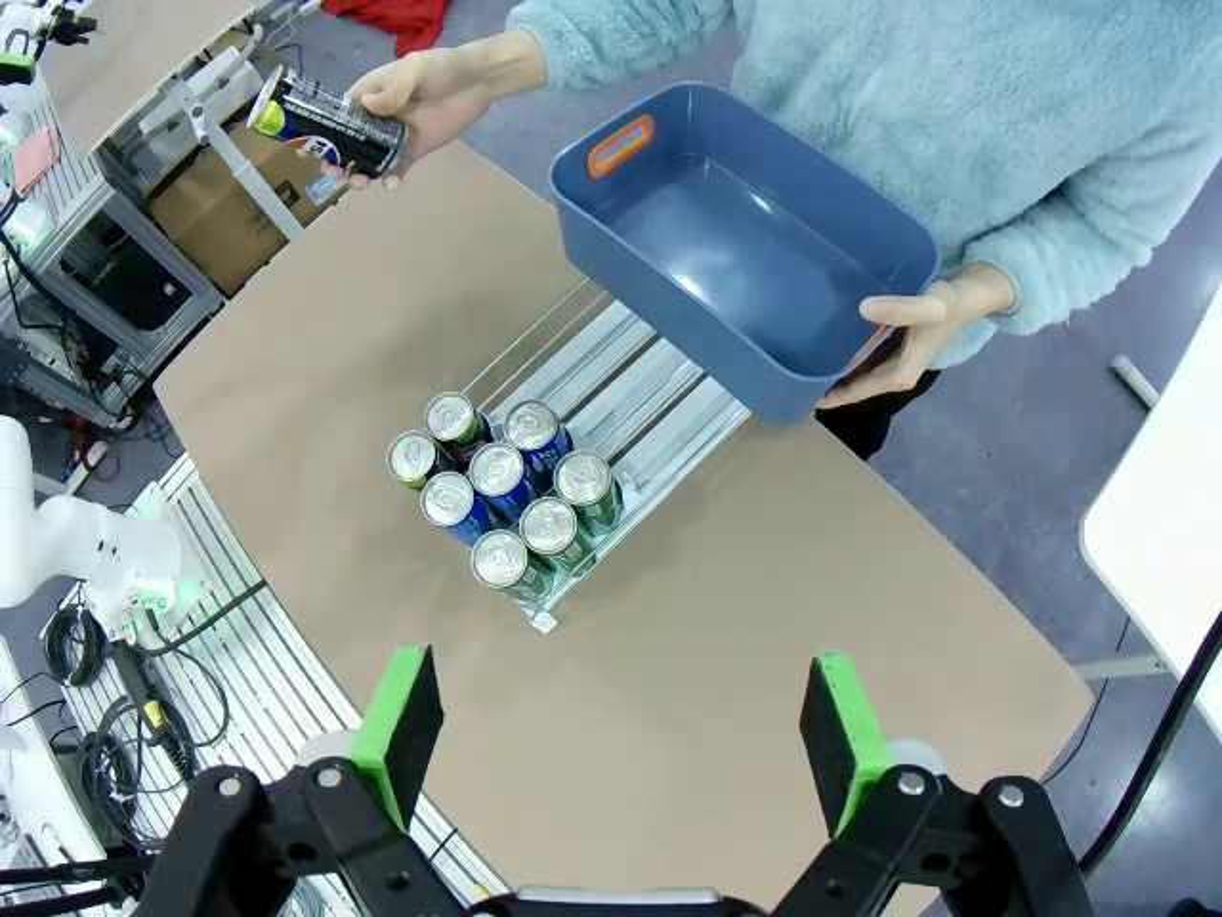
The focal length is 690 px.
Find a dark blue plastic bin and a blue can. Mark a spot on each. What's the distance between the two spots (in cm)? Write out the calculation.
Dark blue plastic bin: pixel (711, 218), depth ≈ 59.6 cm
Blue can: pixel (451, 505), depth ≈ 61.7 cm
Difference in the image plane ≈ 35.4 cm
Depth difference = 61.7 − 59.6 = 2.1 cm
Total distance = √(difference in the image plane² + depth difference²) = √(35.4² + 2.1²) = 35.5 cm
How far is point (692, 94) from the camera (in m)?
0.54
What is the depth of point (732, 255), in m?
0.58
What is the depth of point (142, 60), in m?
1.20
